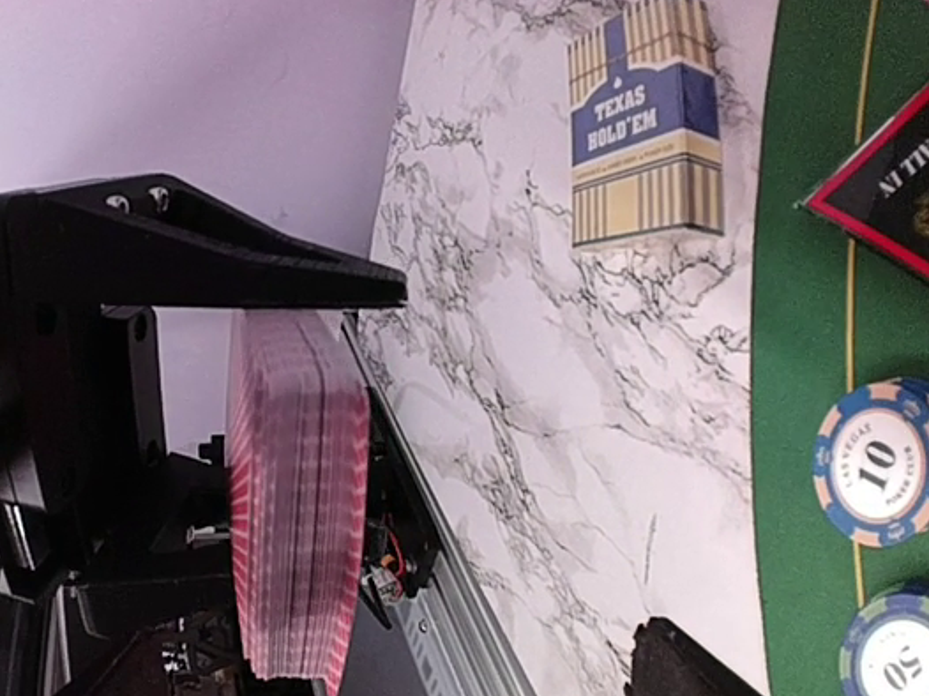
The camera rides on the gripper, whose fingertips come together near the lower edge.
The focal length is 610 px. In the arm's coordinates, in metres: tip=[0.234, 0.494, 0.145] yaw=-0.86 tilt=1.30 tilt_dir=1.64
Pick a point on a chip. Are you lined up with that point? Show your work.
Chip: pixel (882, 449)
Going straight down, the gripper lands at: (402, 666)
Error right in the picture ≈ 0.026 m
Error up in the picture ≈ 0.032 m
Picture right, in the arm's axes = (cos(yaw), sin(yaw)) = (cos(-0.86), sin(-0.86)) = (0.652, -0.758)
Picture up, in the arm's axes = (-sin(yaw), cos(yaw)) = (0.758, 0.652)
Move = error right * picture right + error up * picture up = 0.026 * (0.652, -0.758) + 0.032 * (0.758, 0.652) = (0.041, 0.001) m
Goal = tip + move = (0.234, 0.494) + (0.041, 0.001) = (0.275, 0.495) m
Length of the move = sqrt(0.041^2 + 0.001^2) = 0.041 m
Lined up (within 0.02 m)? 0.041 >= 0.02, so no
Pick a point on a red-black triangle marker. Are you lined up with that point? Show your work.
Red-black triangle marker: pixel (901, 195)
Going straight down, the gripper lands at: (402, 666)
Error right in the picture ≈ 0.041 m
Error up in the picture ≈ 0.092 m
Picture right, in the arm's axes = (cos(yaw), sin(yaw)) = (cos(-0.86), sin(-0.86)) = (0.652, -0.758)
Picture up, in the arm's axes = (-sin(yaw), cos(yaw)) = (0.758, 0.652)
Move = error right * picture right + error up * picture up = 0.041 * (0.652, -0.758) + 0.092 * (0.758, 0.652) = (0.096, 0.029) m
Goal = tip + move = (0.234, 0.494) + (0.096, 0.029) = (0.330, 0.523) m
Length of the move = sqrt(0.096^2 + 0.029^2) = 0.100 m
Lined up (within 0.02 m)? 0.100 >= 0.02, so no
